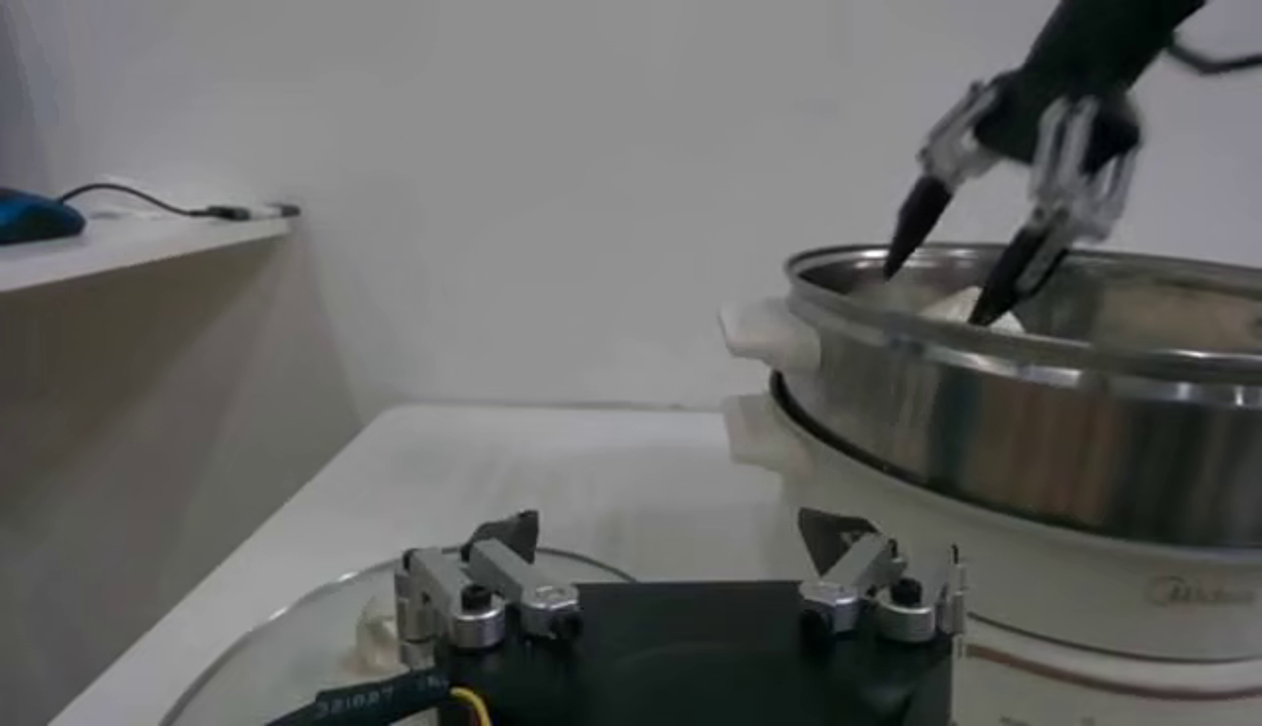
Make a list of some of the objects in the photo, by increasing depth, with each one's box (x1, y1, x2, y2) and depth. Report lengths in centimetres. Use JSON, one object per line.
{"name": "metal steamer pot", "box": [773, 245, 1262, 548], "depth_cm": 22.6}
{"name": "white electric cooker", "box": [722, 302, 1262, 726], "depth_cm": 26.4}
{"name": "blue computer mouse", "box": [0, 187, 87, 247], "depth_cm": 45.9}

